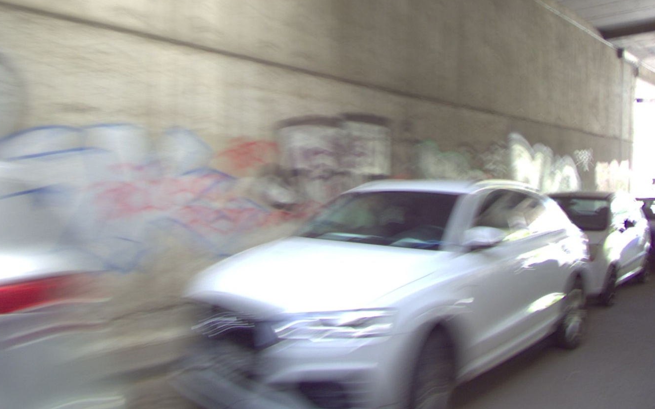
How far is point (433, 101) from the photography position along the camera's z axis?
7.45 metres

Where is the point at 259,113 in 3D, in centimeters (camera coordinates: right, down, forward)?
(-73, -93, 515)

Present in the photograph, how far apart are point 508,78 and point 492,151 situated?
4.65 feet

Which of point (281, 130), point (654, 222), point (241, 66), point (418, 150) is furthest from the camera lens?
point (654, 222)

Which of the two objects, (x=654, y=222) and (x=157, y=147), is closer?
(x=157, y=147)

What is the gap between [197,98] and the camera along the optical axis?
15.2 feet

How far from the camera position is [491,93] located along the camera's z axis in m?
8.62

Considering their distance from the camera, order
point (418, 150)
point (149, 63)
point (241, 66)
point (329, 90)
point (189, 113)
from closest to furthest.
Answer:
1. point (149, 63)
2. point (189, 113)
3. point (241, 66)
4. point (329, 90)
5. point (418, 150)

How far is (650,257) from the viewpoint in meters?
8.61

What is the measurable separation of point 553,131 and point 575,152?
1213 millimetres

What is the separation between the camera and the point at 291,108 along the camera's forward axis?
17.9 feet

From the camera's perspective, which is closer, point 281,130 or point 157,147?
point 157,147

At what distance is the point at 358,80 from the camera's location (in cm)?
628

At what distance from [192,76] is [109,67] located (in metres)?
0.78

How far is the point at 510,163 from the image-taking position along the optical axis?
921cm

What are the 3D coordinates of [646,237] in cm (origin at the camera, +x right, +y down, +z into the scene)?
(503, 49, 812)

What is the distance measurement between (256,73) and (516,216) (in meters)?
2.87

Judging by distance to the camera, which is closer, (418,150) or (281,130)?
(281,130)

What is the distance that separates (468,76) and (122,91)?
5804 mm

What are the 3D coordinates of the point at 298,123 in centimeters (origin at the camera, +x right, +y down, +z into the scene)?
(-34, -89, 556)

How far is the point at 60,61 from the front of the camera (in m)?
3.76

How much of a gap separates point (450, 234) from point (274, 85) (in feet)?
8.87

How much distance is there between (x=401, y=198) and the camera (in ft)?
13.1
